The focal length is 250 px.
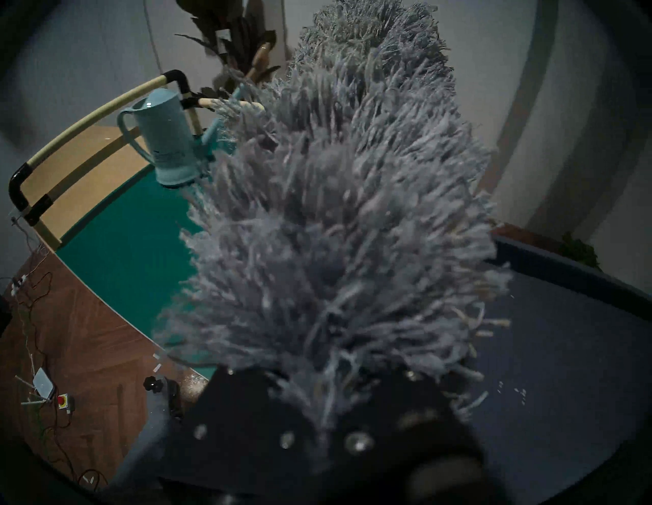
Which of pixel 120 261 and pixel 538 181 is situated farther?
pixel 538 181

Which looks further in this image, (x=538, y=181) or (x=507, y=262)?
(x=538, y=181)

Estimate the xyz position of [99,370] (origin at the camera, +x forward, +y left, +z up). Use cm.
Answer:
(101.5, 111.1, -59.6)

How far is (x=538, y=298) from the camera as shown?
0.333 meters

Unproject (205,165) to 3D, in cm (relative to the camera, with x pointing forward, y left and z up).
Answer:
(63.6, 31.2, 23.0)

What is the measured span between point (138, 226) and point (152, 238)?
0.219ft

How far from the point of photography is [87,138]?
985mm

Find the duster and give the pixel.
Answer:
(335, 211)

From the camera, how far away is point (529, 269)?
34.9 cm

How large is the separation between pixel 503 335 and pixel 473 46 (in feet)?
4.098

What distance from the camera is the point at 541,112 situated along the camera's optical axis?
3.504 feet

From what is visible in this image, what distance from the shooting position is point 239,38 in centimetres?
117.5

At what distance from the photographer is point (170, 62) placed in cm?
173.9

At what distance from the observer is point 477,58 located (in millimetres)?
922

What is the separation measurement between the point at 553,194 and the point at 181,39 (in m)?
2.845

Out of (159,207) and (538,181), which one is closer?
(159,207)

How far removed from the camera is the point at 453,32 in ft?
2.913

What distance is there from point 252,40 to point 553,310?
169.9 centimetres
